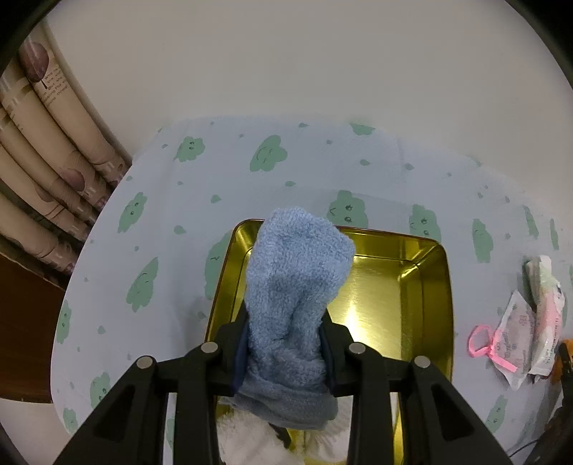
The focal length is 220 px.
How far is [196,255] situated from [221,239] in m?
0.031

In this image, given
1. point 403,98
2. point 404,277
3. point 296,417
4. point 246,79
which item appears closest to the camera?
point 296,417

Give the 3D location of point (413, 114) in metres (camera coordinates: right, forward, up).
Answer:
(0.185, 0.232, 0.187)

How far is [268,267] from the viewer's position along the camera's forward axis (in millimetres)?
98

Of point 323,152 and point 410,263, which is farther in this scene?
point 323,152

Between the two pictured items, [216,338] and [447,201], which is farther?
[447,201]

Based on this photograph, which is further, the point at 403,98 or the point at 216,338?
the point at 403,98

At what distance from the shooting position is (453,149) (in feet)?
0.810

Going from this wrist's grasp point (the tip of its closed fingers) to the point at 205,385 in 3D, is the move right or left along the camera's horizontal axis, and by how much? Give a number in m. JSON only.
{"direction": "left", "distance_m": 0.024}

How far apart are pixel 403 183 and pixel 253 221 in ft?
0.631

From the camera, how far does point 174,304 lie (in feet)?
0.623

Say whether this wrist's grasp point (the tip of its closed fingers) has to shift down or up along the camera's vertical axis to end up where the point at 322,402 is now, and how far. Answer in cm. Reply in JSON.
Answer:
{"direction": "down", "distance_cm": 3.7}

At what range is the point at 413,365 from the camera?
61 millimetres

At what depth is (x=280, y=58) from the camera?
8.45 inches

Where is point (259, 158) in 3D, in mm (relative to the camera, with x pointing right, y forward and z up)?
(-31, 269, 113)

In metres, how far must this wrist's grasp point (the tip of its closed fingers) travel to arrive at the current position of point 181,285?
0.121

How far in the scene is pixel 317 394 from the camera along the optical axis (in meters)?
0.082

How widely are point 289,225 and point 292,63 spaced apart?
10.25 inches

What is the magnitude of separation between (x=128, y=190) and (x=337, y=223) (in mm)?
306

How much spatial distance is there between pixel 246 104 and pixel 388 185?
25.0 centimetres

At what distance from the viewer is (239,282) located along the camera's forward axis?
0.174 meters

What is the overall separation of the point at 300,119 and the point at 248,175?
131 millimetres

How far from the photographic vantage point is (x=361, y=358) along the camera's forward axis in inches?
2.69

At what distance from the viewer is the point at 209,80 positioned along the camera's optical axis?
26.3 centimetres

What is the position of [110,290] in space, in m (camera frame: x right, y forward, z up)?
(-0.210, 0.204, -0.054)

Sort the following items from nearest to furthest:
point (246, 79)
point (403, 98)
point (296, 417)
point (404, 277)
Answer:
point (296, 417)
point (404, 277)
point (403, 98)
point (246, 79)

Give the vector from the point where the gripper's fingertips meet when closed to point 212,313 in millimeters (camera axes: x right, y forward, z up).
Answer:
(-47, 8, -11)
